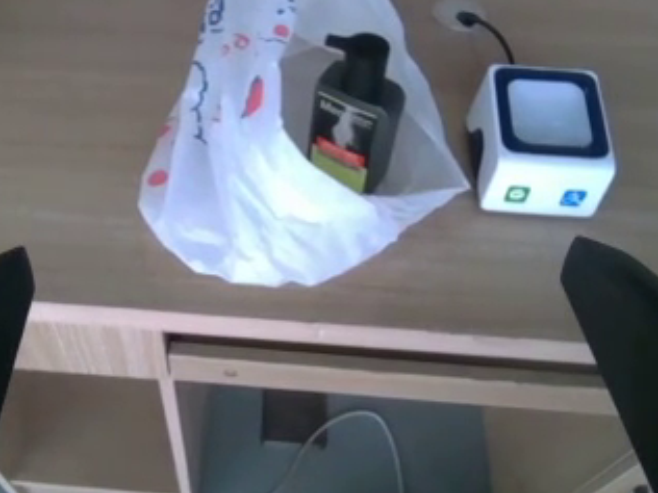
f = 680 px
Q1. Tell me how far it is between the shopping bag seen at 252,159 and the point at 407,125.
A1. 18.4 centimetres

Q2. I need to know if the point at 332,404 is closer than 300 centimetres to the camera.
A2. yes

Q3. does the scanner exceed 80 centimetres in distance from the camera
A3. no

